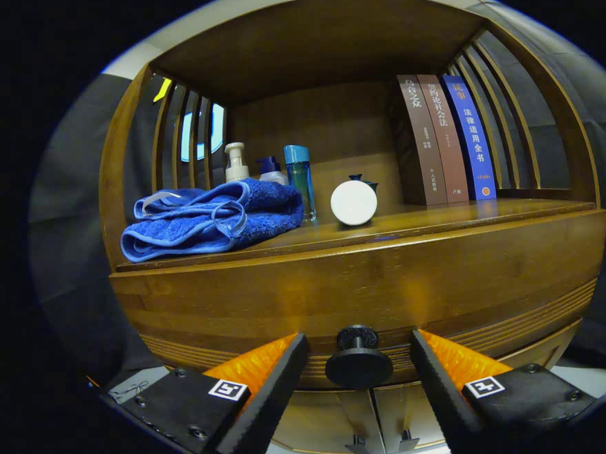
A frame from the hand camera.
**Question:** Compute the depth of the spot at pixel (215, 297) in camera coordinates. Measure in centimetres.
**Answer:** around 14.7 centimeters

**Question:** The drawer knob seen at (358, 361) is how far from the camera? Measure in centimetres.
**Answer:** around 9.9 centimeters

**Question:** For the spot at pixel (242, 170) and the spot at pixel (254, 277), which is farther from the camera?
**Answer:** the spot at pixel (242, 170)

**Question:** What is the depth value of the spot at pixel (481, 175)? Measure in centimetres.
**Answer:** around 24.7 centimeters

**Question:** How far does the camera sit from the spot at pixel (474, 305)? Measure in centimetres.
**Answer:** around 11.2 centimeters

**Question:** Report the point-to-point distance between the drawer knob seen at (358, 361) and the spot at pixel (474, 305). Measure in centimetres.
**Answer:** around 9.2 centimeters

